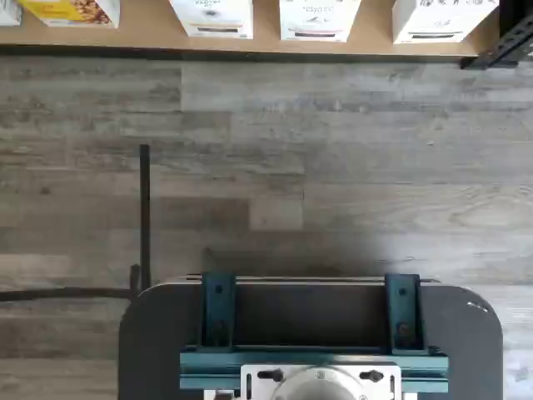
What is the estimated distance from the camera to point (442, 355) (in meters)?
0.601

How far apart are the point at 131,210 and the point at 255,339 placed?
0.455 metres

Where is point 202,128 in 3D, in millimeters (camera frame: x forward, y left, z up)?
(994, 142, 159)

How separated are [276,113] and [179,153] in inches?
8.15

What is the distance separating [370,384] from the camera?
0.582 m

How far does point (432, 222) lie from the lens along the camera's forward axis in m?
0.980

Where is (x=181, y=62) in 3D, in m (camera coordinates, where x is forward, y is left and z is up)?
(0.998, 0.183, 0.289)

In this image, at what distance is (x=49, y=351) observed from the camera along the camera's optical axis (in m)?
0.999

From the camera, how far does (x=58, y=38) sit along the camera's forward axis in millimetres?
930

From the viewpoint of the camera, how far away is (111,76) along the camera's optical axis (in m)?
1.001

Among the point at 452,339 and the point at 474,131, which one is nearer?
the point at 452,339

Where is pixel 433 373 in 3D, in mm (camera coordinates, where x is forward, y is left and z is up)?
(596, -189, -193)

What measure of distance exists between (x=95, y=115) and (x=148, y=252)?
0.290 m

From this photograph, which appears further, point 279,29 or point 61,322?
point 61,322

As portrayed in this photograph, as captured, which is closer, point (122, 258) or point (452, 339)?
point (452, 339)

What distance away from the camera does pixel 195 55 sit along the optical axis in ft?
3.194

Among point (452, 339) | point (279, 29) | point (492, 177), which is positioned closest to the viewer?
point (452, 339)

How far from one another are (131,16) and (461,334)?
770mm

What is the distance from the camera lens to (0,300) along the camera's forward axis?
100.3 centimetres

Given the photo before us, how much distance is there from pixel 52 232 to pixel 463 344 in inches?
30.64

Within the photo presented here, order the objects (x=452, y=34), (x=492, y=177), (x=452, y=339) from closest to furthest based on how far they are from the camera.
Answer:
(x=452, y=339), (x=452, y=34), (x=492, y=177)

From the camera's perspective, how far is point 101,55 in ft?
3.255

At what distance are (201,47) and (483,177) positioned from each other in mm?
591
